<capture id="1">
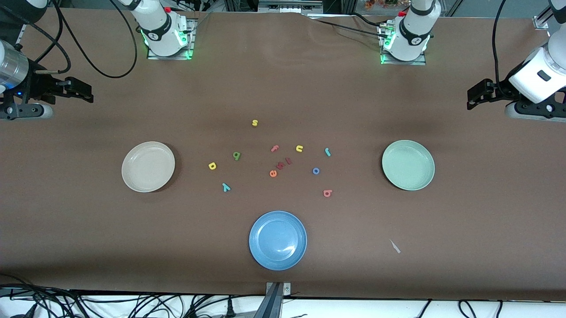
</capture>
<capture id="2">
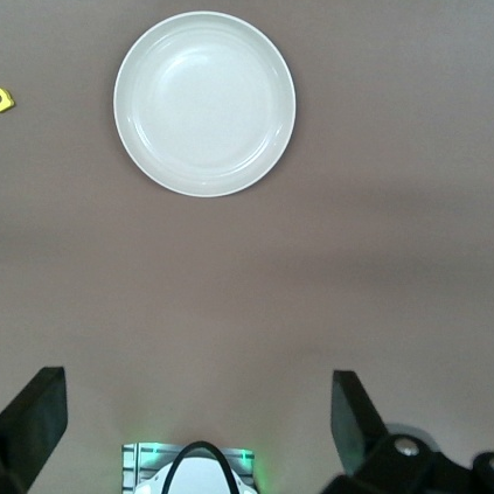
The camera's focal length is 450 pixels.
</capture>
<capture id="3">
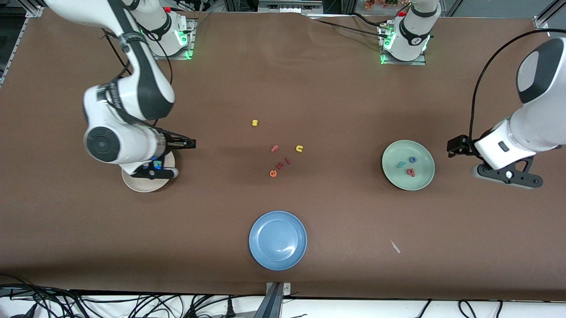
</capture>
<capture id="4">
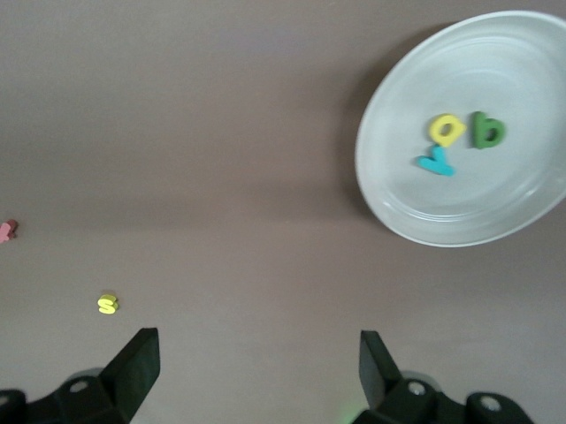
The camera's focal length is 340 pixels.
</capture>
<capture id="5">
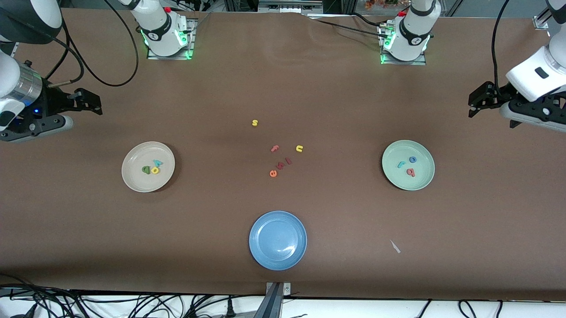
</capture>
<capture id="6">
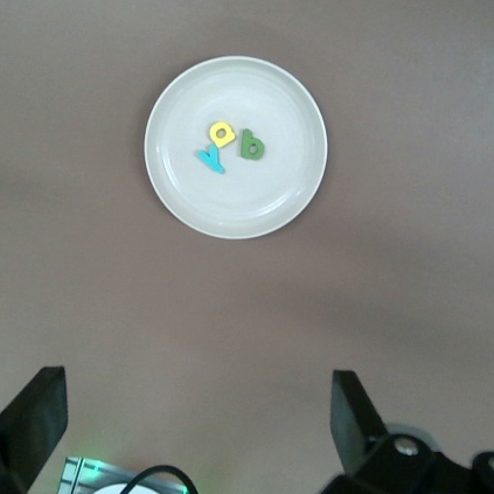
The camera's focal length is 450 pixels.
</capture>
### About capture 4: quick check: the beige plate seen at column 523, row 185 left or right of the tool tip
Right.

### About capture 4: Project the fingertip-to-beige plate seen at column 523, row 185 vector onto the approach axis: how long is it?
158mm.

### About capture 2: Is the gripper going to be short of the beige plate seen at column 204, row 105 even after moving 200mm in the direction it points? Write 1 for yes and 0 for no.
1

